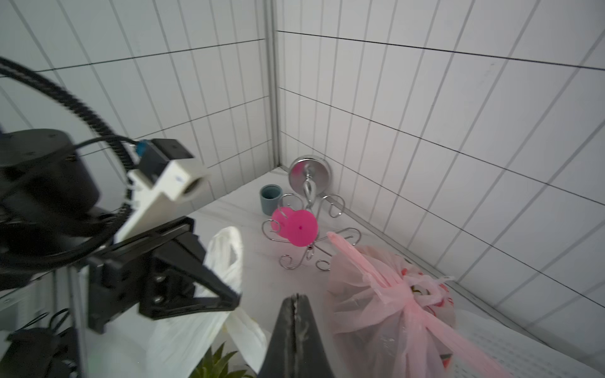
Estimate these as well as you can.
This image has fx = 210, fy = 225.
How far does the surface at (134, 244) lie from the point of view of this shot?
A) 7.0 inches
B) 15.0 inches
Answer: A
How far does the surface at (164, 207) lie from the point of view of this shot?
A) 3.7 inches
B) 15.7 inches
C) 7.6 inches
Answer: C
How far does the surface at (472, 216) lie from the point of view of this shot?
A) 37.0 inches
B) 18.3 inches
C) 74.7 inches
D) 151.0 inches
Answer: B
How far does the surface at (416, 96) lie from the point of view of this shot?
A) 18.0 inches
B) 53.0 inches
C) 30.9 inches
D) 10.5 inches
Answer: A
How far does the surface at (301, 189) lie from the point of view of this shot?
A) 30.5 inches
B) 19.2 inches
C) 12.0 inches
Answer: A
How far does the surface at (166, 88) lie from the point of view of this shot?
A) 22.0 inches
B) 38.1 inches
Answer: A
